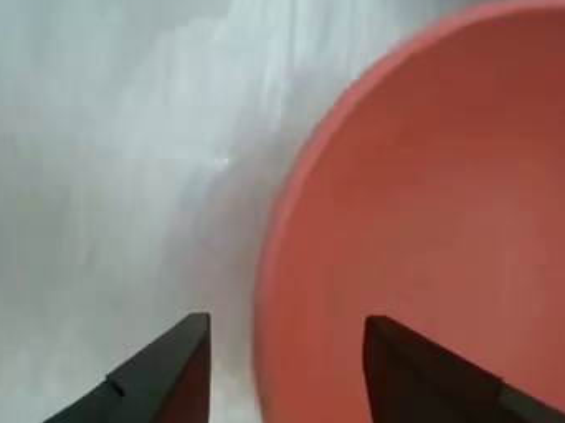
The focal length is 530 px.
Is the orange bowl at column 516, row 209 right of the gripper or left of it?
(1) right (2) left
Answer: (1) right
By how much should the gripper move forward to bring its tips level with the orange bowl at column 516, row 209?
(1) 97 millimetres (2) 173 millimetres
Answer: (1) 97 millimetres
